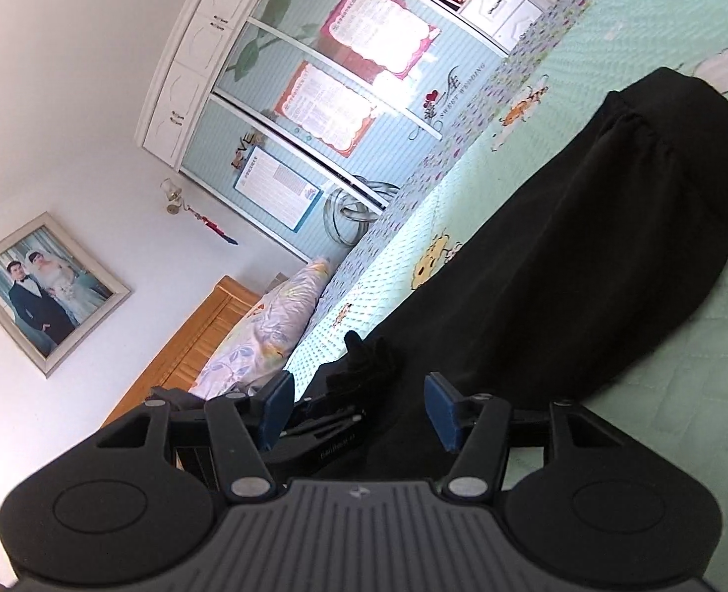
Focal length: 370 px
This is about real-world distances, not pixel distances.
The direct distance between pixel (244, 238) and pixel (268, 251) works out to 21 centimetres.
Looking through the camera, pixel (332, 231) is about 279 centimetres away.
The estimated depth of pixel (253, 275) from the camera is 259 centimetres.
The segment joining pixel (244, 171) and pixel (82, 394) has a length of 198 centimetres.
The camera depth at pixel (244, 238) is 275 centimetres.
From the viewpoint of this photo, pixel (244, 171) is 266 centimetres away.
